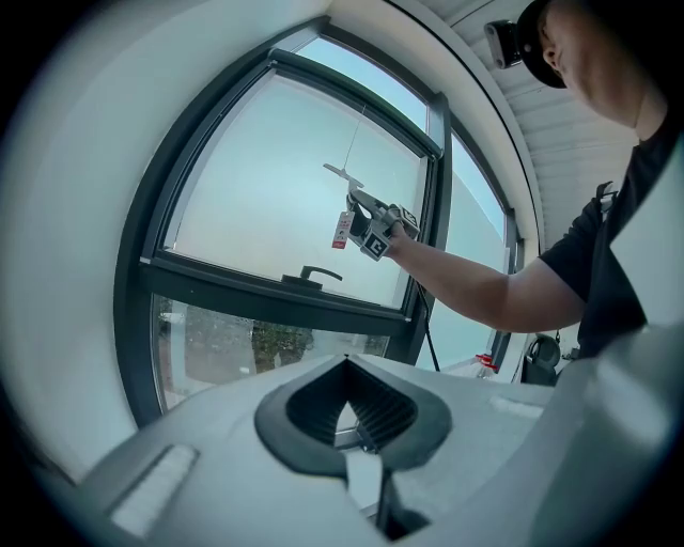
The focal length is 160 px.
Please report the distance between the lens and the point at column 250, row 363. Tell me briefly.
43.7cm.
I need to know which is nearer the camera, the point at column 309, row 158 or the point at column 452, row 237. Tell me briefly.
The point at column 309, row 158 sits closer.
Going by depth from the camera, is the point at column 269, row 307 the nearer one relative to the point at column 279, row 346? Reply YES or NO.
YES
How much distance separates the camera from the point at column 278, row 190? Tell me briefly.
About 41.6cm.
